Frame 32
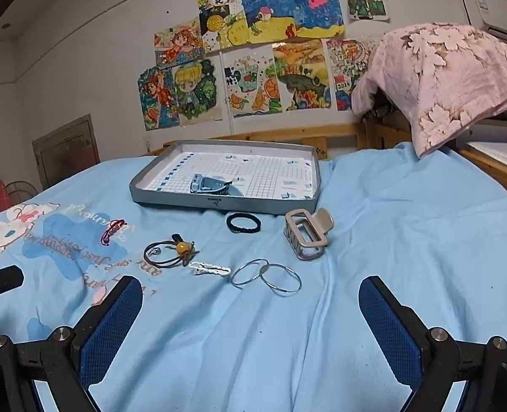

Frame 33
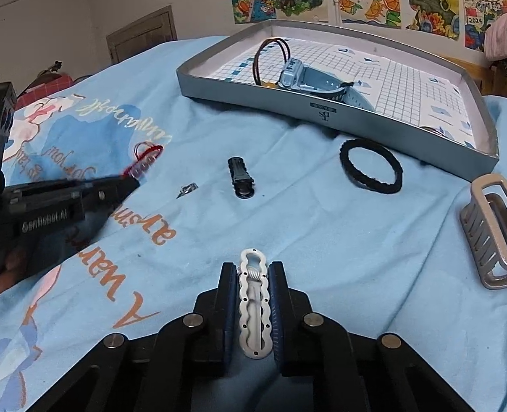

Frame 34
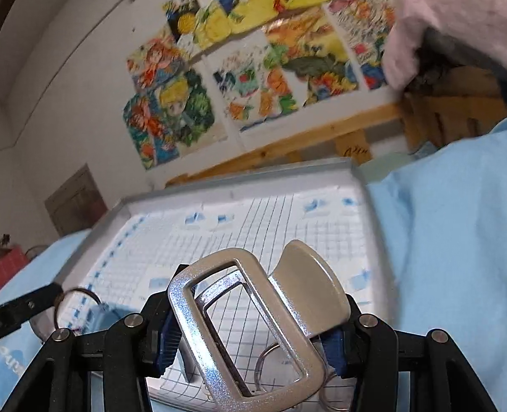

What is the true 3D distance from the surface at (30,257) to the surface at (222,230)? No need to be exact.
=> 231 cm
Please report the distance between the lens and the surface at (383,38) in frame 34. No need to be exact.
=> 72 cm
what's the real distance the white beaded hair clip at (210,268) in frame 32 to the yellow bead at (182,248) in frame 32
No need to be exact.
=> 7 cm
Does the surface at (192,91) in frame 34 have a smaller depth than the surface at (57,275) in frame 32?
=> No
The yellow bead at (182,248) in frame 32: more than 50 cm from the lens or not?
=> No
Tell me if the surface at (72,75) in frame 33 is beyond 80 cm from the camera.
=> Yes
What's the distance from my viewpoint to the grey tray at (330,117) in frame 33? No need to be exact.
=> 21 cm
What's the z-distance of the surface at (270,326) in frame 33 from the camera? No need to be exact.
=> 9 cm
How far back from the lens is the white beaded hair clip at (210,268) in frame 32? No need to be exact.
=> 29 cm
